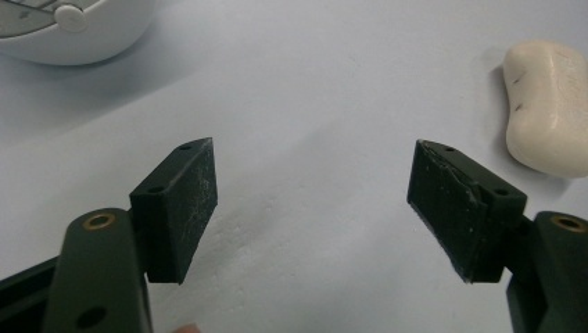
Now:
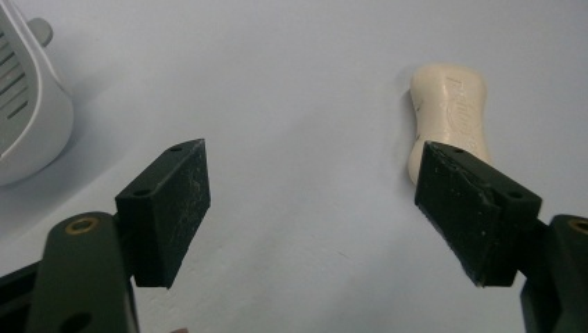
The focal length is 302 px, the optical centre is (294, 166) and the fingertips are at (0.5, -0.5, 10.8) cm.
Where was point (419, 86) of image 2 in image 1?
[519, 59]
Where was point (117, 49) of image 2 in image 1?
out of view
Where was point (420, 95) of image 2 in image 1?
[521, 66]
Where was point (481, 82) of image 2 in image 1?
[586, 63]
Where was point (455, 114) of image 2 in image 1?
[566, 86]
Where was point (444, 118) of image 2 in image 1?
[554, 88]
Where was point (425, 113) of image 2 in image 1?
[527, 83]
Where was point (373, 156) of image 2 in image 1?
[464, 122]
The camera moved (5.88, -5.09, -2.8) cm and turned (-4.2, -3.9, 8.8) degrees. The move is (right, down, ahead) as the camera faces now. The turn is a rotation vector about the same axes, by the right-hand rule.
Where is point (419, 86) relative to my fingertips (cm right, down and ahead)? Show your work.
Same point in image 1: (519, 59)
Lens distortion: small
Corrected for the turn = (519, 59) rotated by (4.2, 3.9, -8.8) degrees = (538, -12)
Shift in x = 538 − 419 = 119 px
Pixels from centre = 538 − 294 = 244 px
Depth = (focal length × move right − pixels from centre × move ahead) / shift = (302 × 5.88 − 244 × (-2.8)) / 119 = (1775.76 − (-683.2)) / 119 = 2458.96 / 119 = 20.7 cm
Right of the camera = (x − centre x) × depth / focal length = (419 − 294) × 20.7 / 302 = 8.6 cm
Down from the camera = (y − centre y) × depth / focal length = (86 − 166) × 20.7 / 302 = -5.5 cm
From the fingertips = (right, down, depth) − fingertips = (8.6, -5.5, 20.7) − (0.5, -0.5, 10.8) = (8.1, -5.0, 9.9) cm
Would closing now pinch that exact spot? no
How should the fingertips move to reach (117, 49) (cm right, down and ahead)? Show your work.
Same point in image 1: out of view, so can't triangulate
Estimated depth ≈ 22.1 cm
Right of the camera ≈ -13.1 cm
Down from the camera ≈ -8.7 cm
From the fingertips = (right, down, depth) − fingertips = (-13.1, -8.7, 22.1) − (0.5, -0.5, 10.8) = (-13.6, -8.2, 11.3) cm
Would closing now pinch that exact spot? no
